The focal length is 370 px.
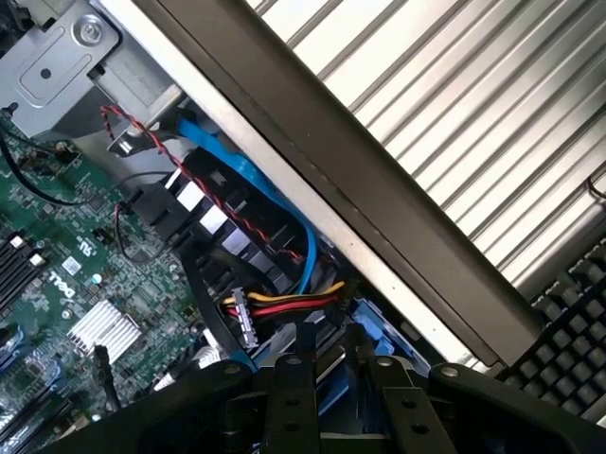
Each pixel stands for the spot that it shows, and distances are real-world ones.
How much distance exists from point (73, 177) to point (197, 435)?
0.969 feet

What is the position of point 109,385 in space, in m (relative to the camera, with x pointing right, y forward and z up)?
(-0.132, 0.252, -0.106)

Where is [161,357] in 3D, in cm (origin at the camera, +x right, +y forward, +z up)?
(-12.4, 32.6, -11.2)

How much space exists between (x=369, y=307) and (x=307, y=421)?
0.380 ft

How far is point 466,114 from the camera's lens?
34.2cm

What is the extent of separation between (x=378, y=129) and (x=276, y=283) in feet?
0.601

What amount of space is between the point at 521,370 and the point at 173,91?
34.5 cm

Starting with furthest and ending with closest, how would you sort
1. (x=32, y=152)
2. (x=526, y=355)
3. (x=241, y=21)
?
(x=526, y=355)
(x=32, y=152)
(x=241, y=21)

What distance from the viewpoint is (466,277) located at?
17.1 centimetres

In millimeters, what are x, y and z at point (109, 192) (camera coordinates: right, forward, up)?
(-164, 314, 33)

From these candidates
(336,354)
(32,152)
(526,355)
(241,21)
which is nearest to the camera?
(241,21)

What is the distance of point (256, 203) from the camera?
0.764 feet

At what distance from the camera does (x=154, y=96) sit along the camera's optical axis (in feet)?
0.751

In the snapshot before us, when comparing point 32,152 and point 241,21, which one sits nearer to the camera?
point 241,21

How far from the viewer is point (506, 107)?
0.341m

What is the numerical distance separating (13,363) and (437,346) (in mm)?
352

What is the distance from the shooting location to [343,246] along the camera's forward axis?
16.9 centimetres

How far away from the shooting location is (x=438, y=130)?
34.3 centimetres

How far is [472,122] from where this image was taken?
0.342m

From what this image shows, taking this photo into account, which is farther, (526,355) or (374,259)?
(526,355)

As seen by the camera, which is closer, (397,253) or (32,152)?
(397,253)

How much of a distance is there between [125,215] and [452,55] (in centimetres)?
32.3

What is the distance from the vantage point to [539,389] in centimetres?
32.4
